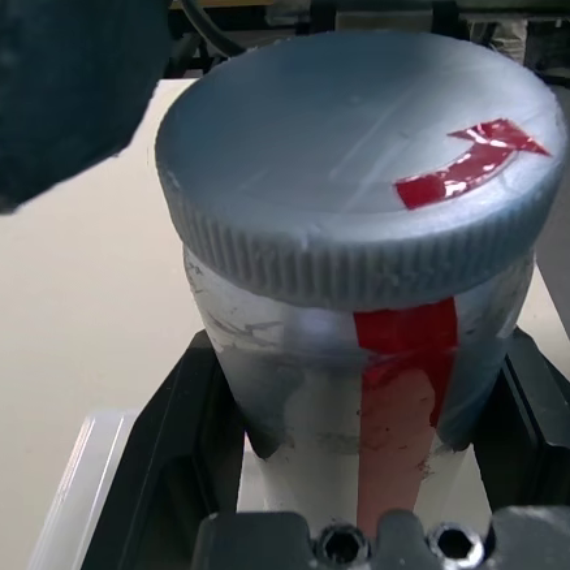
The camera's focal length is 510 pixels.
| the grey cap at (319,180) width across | 2.1 inches. |
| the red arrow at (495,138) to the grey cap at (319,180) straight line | 1.0 inches. |
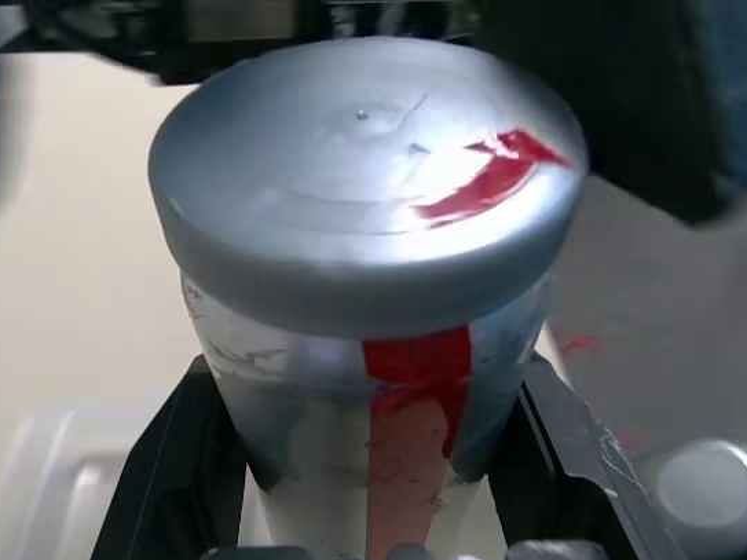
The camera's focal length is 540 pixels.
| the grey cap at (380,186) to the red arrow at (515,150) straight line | 0.7 inches. |
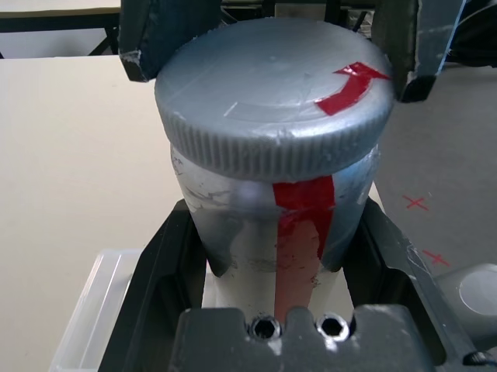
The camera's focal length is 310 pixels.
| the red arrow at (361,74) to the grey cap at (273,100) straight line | 0.9 inches. |
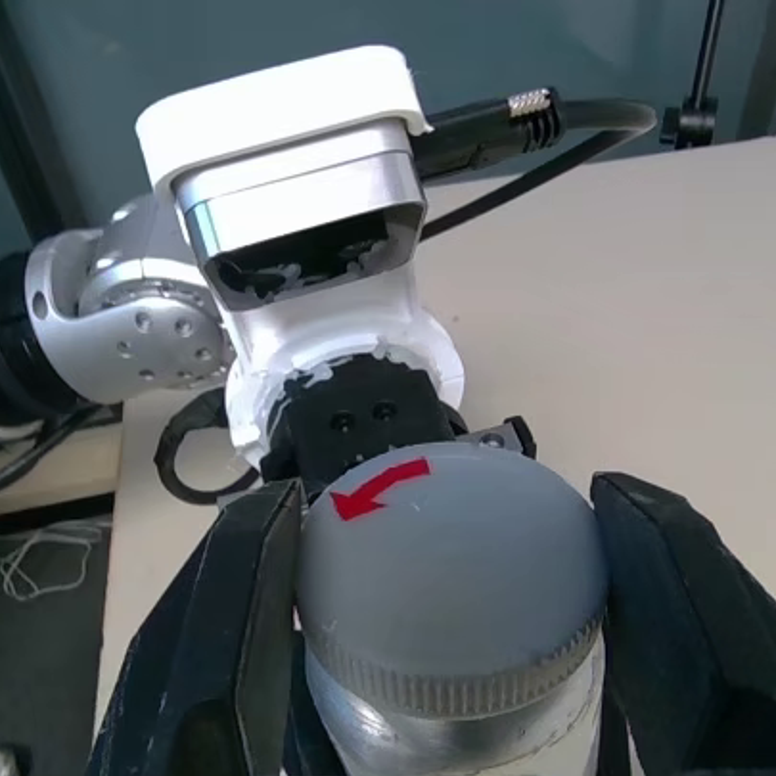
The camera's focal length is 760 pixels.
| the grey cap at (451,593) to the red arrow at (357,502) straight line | 0.9 inches. |
